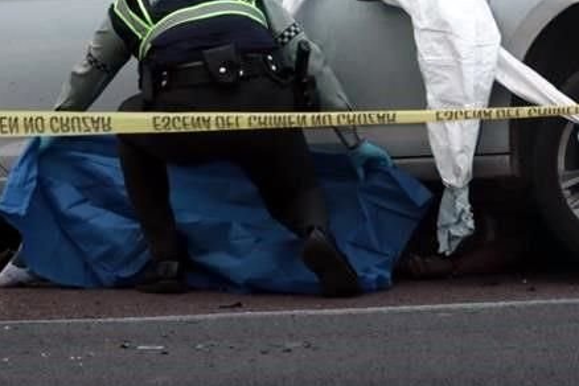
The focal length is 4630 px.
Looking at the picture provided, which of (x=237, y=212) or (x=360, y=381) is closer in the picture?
(x=360, y=381)

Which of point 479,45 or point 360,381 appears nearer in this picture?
point 360,381

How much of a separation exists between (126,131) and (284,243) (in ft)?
3.34

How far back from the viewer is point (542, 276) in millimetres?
18243

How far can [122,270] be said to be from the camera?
1788 cm

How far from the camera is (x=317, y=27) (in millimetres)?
17775

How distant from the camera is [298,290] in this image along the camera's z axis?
1757 cm

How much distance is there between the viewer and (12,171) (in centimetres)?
1799

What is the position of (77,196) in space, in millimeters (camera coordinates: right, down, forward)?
(-819, 13, 17937)

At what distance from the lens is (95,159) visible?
59.1ft

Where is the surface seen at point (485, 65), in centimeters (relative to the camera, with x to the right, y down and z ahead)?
(73, -47, 1718)

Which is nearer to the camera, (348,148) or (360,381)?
(360,381)

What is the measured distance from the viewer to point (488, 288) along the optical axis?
1778 cm

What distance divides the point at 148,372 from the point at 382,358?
0.73m

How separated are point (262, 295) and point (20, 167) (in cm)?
105

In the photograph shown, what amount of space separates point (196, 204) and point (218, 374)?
12.9ft

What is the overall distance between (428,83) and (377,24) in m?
0.47

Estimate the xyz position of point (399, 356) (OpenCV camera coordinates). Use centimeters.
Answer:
(34, 50, 1428)

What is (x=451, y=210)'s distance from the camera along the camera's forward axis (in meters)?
17.6

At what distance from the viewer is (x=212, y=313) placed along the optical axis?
16.6 metres

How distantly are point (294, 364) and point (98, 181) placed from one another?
3.98m
